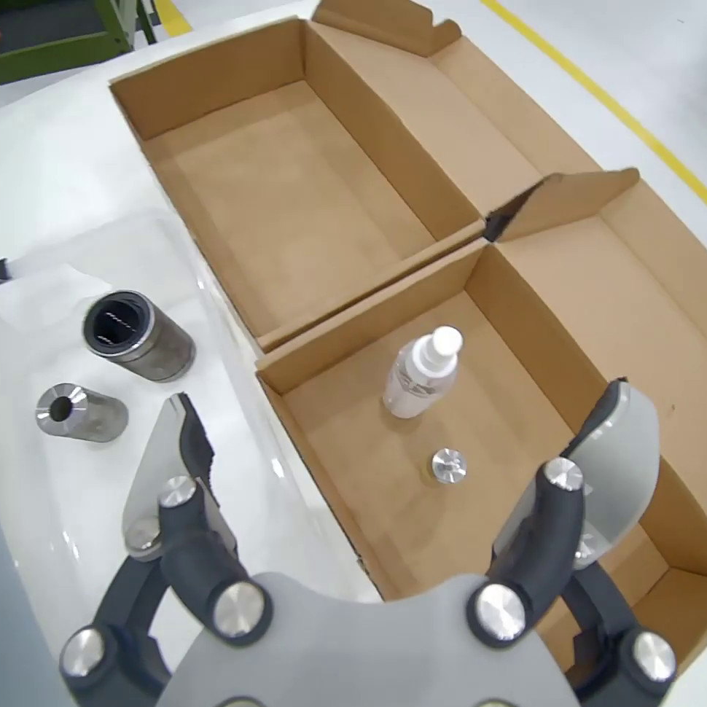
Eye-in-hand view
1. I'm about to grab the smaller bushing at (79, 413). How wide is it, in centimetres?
Something like 3.7 centimetres.
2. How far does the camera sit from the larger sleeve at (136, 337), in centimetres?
23.5 centimetres, roughly.
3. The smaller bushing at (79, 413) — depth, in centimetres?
I'd say 23.3 centimetres.
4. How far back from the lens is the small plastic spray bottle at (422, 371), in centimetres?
19.7 centimetres.
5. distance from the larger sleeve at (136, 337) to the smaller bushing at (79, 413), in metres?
Approximately 0.068 metres.
